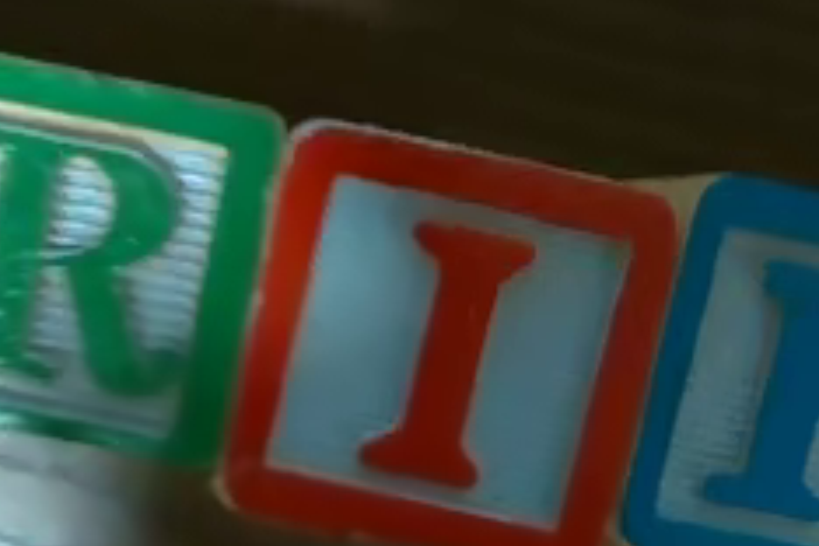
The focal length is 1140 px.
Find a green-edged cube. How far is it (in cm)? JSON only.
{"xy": [71, 183], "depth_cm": 8.5}
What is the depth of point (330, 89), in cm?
11.4
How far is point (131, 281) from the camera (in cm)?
8.6
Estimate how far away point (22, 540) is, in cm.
11.8
